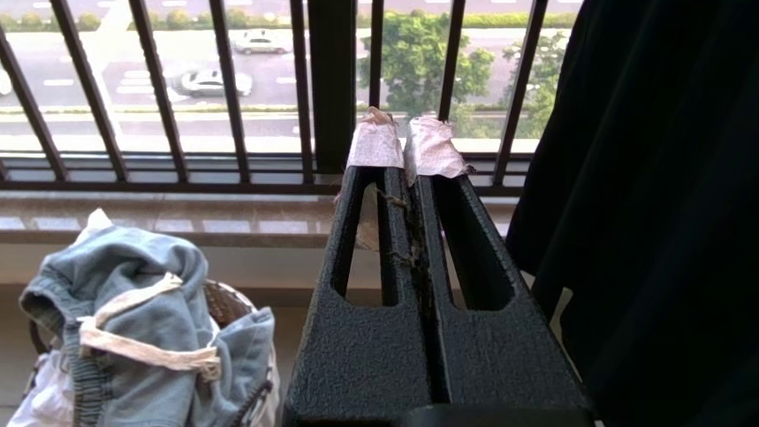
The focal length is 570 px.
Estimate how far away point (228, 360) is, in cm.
84.2
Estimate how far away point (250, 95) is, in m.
1.089
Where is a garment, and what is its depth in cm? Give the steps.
Position in the image: (151, 409)
Opposite edges: (62, 339), (271, 343)
Size in the image = sqrt((271 - 62)**2 + (343 - 339)**2) = 209 px
Real size ~ 29.3 cm
Depth = focal length * real size / size in the image = 570 * 29.3 / 209 = 79.9 cm
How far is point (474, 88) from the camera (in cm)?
105.0
